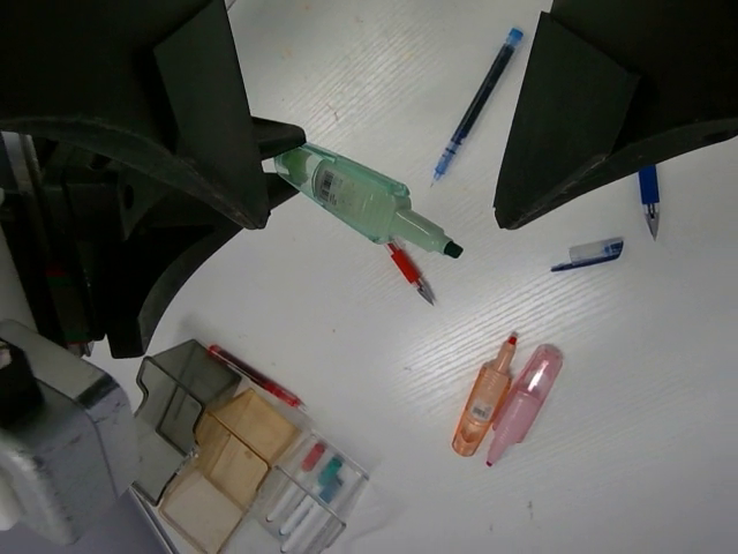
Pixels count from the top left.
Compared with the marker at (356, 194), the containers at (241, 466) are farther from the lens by 0.309 m.
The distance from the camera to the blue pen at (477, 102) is 0.329 m.
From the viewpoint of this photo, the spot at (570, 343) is 0.342 m away.
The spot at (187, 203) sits 0.191 m from the camera.
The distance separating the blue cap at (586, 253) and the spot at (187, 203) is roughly 0.271 m.
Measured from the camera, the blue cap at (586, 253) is 0.325 m away.
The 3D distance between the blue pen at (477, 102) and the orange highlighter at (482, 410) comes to 0.240 m.
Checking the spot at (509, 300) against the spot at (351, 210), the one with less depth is the spot at (351, 210).
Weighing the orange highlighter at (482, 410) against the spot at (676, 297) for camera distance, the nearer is the spot at (676, 297).
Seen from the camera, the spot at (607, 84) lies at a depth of 0.082 m.
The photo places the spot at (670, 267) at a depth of 0.307 m.
